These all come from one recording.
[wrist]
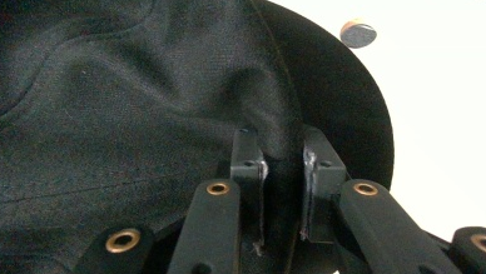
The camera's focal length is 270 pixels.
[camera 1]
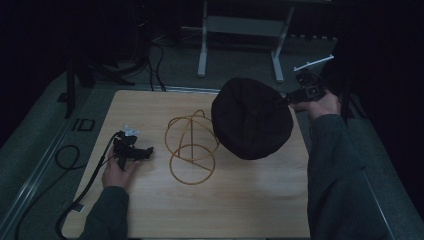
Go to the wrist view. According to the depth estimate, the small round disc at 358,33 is 364 mm from the camera.
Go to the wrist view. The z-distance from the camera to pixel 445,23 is 329 mm.
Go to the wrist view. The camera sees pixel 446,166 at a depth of 293 mm.
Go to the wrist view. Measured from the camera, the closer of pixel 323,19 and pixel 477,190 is pixel 477,190.
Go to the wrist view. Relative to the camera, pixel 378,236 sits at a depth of 55 mm.
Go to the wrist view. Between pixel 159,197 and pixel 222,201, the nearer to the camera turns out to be pixel 222,201.
